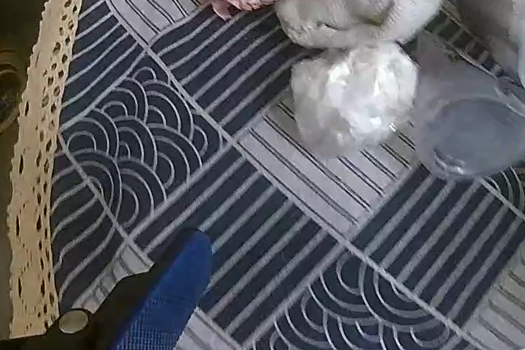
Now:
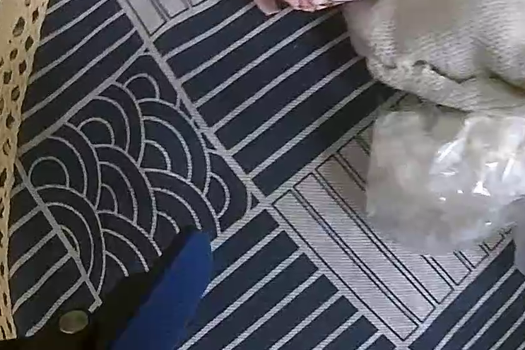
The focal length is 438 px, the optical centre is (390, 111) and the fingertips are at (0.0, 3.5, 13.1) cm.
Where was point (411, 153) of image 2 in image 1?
[315, 78]
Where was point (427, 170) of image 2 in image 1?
[325, 84]
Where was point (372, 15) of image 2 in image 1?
[286, 2]
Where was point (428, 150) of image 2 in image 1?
[324, 73]
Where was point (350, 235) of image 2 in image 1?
[294, 157]
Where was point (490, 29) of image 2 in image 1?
out of view
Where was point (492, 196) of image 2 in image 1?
[374, 97]
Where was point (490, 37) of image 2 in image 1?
out of view
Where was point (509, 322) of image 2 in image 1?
[437, 221]
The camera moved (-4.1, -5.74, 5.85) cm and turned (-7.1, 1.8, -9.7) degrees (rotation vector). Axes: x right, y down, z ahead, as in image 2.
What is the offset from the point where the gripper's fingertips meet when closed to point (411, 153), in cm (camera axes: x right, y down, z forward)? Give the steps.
In image 1: (315, 78)
Lens distortion: small
Corrected for the turn = (315, 78) rotated by (7.1, -1.8, 9.7) degrees = (311, 9)
Parallax in y = 9 - 153 = -144 px
Pixels from centre = 9 - 111 = -102 px
Depth = (focal length * move down - pixels from centre * move ahead) / parallax = (438 * (-5.74) - (-102) * 5.85) / (-144) = (-2514.12 - (-596.7)) / (-144) = -1917.42 / (-144) = 13.3 cm
Right of the camera = (x - centre x) * depth / focal length = (411 - 390) * 13.3 / 438 = 0.6 cm
Down from the camera = (y - centre y) * depth / focal length = (153 - 111) * 13.3 / 438 = 1.3 cm
Offset = (right, down, depth) - fingertips = (0.6, 1.3, 13.3) - (0.0, 3.5, 13.1) = (0.6, -2.2, 0.2) cm
Between the fingers? no
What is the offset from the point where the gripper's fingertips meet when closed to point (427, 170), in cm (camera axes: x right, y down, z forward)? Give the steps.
In image 1: (325, 84)
Lens distortion: small
Corrected for the turn = (325, 84) rotated by (7.1, -1.8, 9.7) degrees = (320, 17)
Parallax in y = 17 - 170 = -153 px
Pixels from centre = 17 - 111 = -94 px
Depth = (focal length * move down - pixels from centre * move ahead) / parallax = (438 * (-5.74) - (-94) * 5.85) / (-153) = (-2514.12 - (-549.9)) / (-153) = -1964.22 / (-153) = 12.8 cm
Right of the camera = (x - centre x) * depth / focal length = (427 - 390) * 12.8 / 438 = 1.1 cm
Down from the camera = (y - centre y) * depth / focal length = (170 - 111) * 12.8 / 438 = 1.7 cm
Offset = (right, down, depth) - fingertips = (1.1, 1.7, 12.8) - (0.0, 3.5, 13.1) = (1.1, -1.8, -0.3) cm
Between the fingers? maybe
